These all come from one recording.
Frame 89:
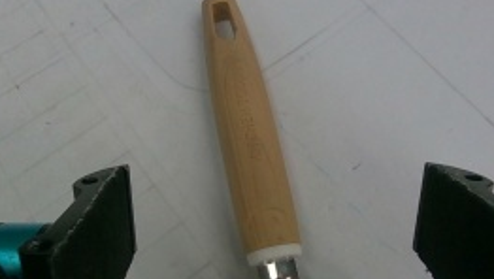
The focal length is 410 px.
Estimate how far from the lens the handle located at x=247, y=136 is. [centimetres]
15.7

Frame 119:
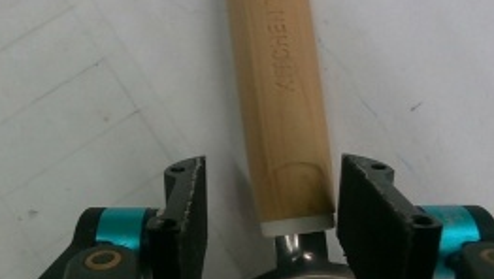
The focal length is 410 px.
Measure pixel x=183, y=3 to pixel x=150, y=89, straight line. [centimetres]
2.8

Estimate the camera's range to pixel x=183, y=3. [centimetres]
12.6

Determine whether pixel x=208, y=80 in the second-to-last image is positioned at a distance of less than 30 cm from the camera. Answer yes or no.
yes

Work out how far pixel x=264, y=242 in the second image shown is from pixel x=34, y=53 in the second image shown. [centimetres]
8.8

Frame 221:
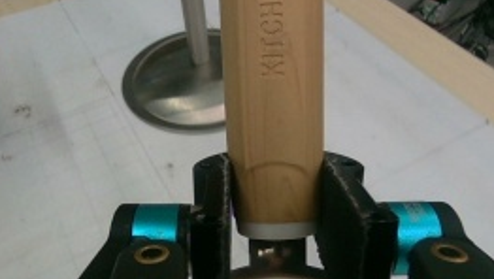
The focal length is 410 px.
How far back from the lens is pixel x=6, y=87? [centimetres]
38.6

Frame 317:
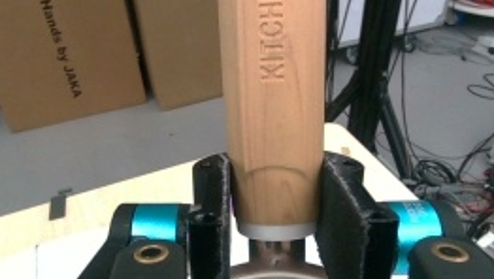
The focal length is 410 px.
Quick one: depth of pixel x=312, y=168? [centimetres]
10.6

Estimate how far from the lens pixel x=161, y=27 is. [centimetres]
172.1

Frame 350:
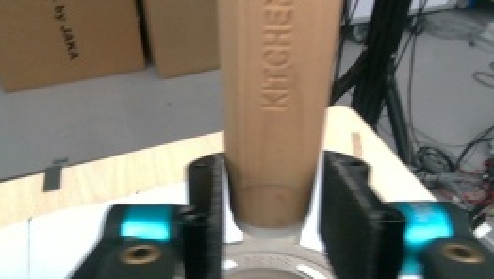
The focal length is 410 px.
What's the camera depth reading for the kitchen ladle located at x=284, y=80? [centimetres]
9.3

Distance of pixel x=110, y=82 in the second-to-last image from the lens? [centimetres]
184.2

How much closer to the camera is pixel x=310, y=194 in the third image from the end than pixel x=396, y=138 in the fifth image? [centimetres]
129.3

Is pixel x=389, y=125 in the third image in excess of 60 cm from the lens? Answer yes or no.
no

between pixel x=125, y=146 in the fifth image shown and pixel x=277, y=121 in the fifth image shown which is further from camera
pixel x=125, y=146 in the fifth image shown

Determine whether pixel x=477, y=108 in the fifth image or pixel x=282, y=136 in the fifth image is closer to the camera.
pixel x=282, y=136 in the fifth image

